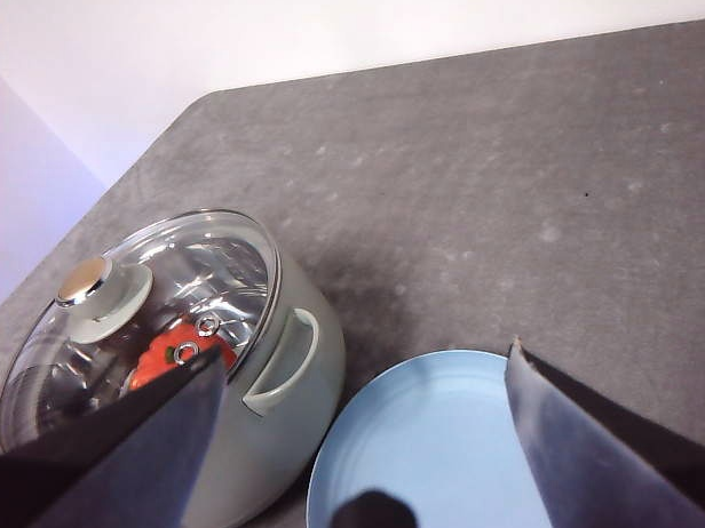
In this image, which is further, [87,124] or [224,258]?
[87,124]

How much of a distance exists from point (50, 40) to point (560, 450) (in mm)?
1312

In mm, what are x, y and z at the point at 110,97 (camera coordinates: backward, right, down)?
(-1185, -547, -377)

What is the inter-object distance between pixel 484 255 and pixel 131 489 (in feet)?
1.40

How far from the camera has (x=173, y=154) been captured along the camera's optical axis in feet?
3.00

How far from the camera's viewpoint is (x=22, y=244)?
1.32m

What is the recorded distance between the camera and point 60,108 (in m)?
1.31

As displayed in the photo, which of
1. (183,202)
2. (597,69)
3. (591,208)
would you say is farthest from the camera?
(183,202)

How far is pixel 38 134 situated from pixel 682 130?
1413mm

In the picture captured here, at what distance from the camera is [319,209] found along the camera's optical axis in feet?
2.07

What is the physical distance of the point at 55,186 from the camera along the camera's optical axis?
4.524 feet

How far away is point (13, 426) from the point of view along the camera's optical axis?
38.4cm

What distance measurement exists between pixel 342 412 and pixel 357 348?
7.9cm

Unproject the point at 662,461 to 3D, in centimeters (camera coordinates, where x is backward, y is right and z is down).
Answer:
(-7.7, 4.7, 3.0)

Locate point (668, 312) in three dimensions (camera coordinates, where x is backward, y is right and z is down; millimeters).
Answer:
(-374, 232, 36)

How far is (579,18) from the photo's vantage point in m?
0.64

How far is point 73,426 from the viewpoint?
0.09m

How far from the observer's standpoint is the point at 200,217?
1.496 ft

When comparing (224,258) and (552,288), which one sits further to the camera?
(224,258)

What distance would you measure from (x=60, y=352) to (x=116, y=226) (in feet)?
1.43

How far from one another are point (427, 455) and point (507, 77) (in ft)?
1.60

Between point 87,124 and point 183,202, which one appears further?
point 87,124

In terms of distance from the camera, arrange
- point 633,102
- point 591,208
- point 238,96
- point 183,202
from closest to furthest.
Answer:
1. point 591,208
2. point 633,102
3. point 183,202
4. point 238,96
